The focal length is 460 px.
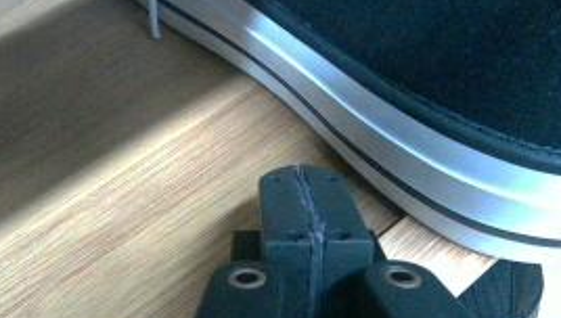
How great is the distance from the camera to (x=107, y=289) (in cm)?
10.8

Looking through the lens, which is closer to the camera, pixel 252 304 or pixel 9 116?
pixel 252 304

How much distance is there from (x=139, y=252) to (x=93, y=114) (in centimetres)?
5.3

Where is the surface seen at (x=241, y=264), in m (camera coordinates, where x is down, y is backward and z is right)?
(0.017, -0.073, -0.006)

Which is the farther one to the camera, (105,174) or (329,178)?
(105,174)

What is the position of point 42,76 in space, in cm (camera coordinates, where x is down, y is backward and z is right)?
(-2.8, -15.4, -8.2)

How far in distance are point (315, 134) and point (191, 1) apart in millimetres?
56

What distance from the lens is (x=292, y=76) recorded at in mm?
124

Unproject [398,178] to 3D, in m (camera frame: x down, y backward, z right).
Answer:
(0.005, -0.106, 0.027)

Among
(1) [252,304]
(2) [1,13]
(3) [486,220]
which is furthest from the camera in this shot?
(2) [1,13]

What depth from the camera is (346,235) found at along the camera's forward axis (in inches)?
3.12

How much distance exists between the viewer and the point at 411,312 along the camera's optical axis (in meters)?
0.06

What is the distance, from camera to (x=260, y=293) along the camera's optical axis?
0.07m

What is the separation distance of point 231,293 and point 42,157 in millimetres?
96

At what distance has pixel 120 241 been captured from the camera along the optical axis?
11.5cm

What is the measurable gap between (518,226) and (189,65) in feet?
0.35

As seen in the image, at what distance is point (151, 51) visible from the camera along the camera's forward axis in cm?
15.6

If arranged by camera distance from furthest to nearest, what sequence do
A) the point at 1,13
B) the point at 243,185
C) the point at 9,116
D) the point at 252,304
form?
the point at 1,13
the point at 9,116
the point at 243,185
the point at 252,304

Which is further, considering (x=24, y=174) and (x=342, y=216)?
(x=24, y=174)

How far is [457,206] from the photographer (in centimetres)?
9.7

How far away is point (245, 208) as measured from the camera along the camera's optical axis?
0.12m

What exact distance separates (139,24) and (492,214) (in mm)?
133
